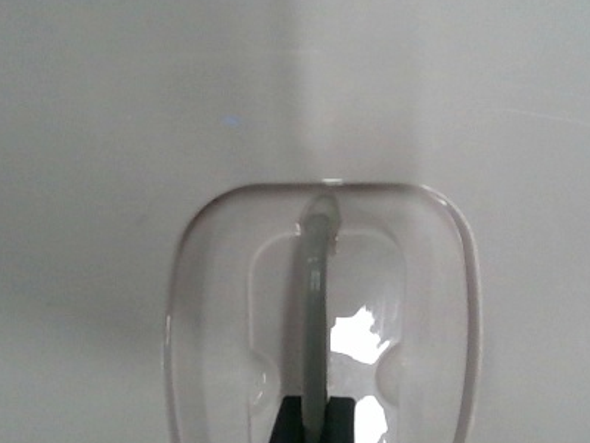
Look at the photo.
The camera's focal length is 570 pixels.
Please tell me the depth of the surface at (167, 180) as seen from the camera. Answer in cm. 17
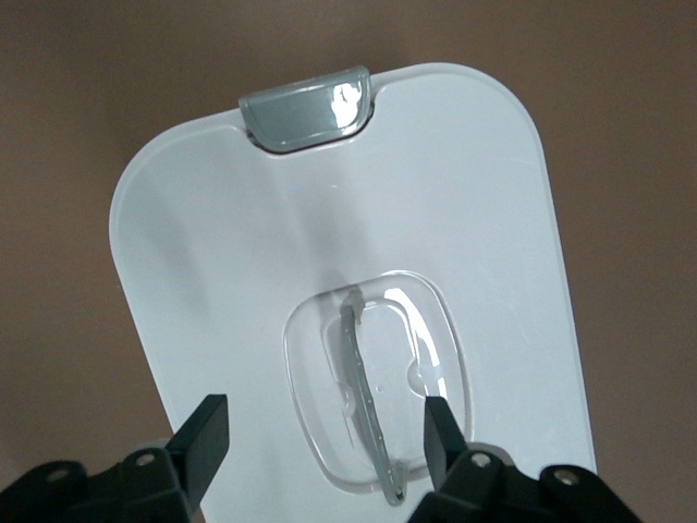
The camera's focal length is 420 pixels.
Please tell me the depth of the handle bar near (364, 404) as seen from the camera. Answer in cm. 23
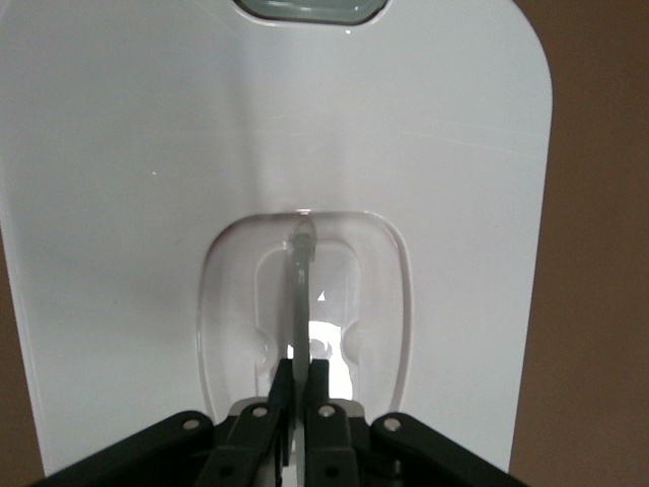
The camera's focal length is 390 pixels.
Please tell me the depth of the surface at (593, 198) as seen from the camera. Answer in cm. 38
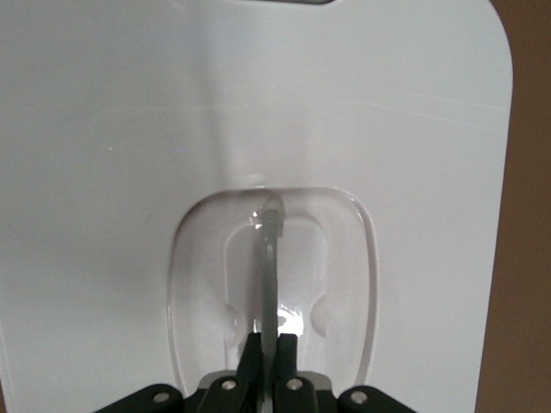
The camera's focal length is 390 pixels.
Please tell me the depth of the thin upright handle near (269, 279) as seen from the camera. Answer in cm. 17
